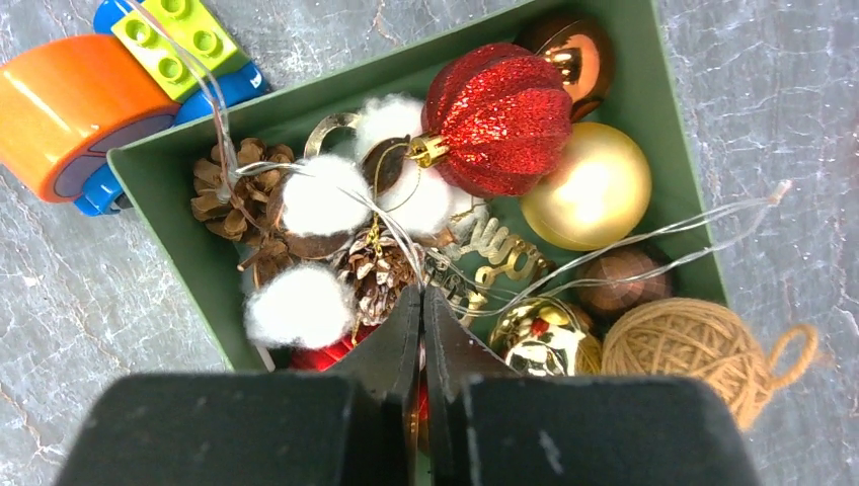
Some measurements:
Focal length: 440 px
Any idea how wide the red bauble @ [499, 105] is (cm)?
~4.6 cm
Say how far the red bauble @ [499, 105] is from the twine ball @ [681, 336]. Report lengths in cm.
~10.5 cm
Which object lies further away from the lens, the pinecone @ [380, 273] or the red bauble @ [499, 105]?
the pinecone
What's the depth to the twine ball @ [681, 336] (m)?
~0.156 m
